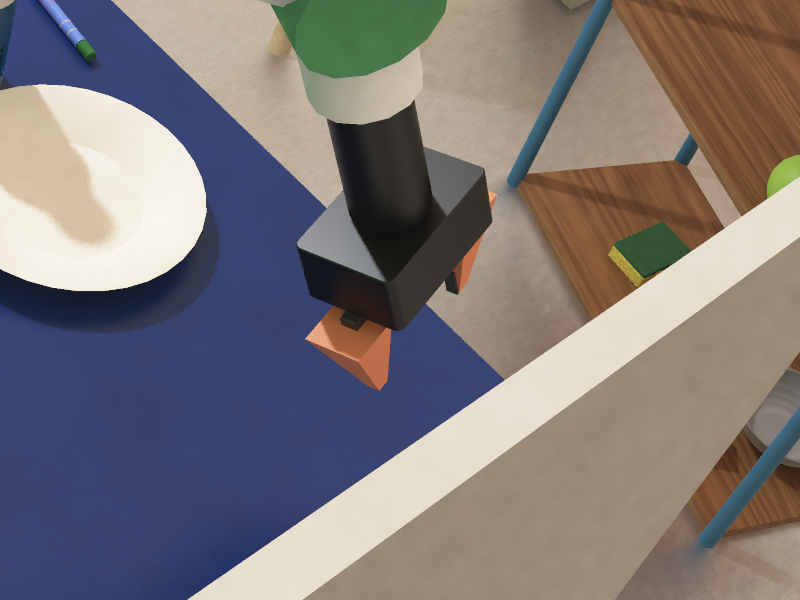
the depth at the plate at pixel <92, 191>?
1080mm

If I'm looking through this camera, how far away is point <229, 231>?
1099mm

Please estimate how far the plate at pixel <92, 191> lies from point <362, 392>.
198mm

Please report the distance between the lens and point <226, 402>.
1017mm

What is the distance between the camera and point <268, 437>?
1011mm

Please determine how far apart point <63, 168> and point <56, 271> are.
87mm

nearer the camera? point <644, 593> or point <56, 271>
Point <56, 271>

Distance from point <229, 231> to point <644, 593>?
976mm

